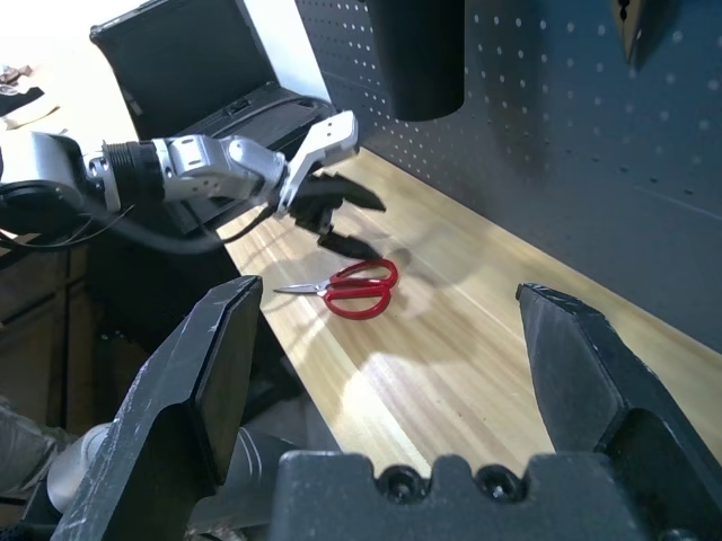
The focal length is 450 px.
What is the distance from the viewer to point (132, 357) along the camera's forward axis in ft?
4.977

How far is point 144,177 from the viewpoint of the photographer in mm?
387

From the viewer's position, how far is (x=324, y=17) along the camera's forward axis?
24.76 inches

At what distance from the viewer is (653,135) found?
0.972 feet

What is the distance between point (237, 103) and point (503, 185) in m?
1.198

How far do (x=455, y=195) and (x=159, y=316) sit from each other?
0.706m

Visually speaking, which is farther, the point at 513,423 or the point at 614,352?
the point at 513,423

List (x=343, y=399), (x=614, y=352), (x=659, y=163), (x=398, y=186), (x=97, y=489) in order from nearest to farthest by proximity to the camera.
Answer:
(x=97, y=489) < (x=614, y=352) < (x=659, y=163) < (x=343, y=399) < (x=398, y=186)

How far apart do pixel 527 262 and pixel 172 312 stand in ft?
2.542

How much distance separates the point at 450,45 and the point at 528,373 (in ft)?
0.890

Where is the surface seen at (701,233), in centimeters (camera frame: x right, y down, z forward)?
(24.0, -2.6, 30.6)

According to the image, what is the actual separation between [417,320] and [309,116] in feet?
2.543

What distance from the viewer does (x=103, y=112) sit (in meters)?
1.056

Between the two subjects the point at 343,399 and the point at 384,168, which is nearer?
the point at 343,399

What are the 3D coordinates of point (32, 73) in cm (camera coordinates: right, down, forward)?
(-140.8, -87.0, 195.5)

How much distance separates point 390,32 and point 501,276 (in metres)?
0.272

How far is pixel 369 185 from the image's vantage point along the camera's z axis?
68.7 cm

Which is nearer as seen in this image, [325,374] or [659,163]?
[659,163]

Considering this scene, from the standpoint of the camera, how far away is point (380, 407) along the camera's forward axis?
15.92 inches

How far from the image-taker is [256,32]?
4.677ft

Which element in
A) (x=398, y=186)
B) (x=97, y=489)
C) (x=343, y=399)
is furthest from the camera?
(x=398, y=186)

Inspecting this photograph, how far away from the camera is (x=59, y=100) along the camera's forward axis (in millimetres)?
1336

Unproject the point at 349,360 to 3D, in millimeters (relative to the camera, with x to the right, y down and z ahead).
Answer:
(-4, 90, 454)
